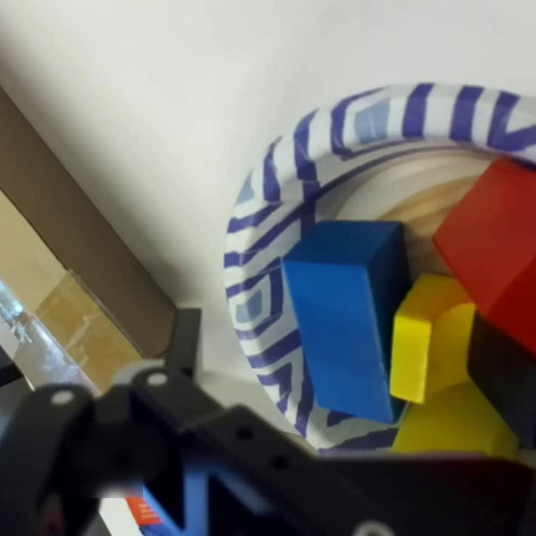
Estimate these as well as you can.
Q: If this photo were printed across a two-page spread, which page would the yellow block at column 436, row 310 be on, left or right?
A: Right
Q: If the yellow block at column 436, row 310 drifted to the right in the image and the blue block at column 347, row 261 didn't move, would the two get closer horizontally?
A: No
